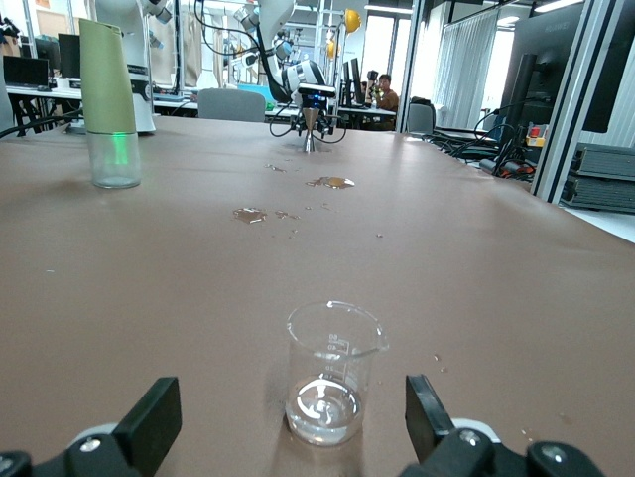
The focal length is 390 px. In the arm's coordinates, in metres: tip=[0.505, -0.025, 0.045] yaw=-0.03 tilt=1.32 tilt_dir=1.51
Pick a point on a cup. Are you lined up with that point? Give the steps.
Cup: at (335, 414)
Where the gripper would land if lowered straight down: (286, 473)
Offset right in the image: about 0.025 m
Offset up in the image: about 0.029 m
Image right, in the arm's axes = (cos(yaw), sin(yaw)) = (cos(-0.03), sin(-0.03)) = (1.000, -0.030)
Image up, in the arm's axes = (-sin(yaw), cos(yaw)) = (0.030, 1.000)
Move = offset right * image right + offset up * image up = 0.025 * (1.000, -0.030) + 0.029 * (0.030, 1.000) = (0.026, 0.028) m
Goal = tip + move = (0.505, -0.025) + (0.026, 0.028) = (0.531, 0.003) m
Length of the move = sqrt(0.026^2 + 0.028^2) = 0.038 m
Lined up (within 0.02 m)? 0.038 >= 0.02, so no
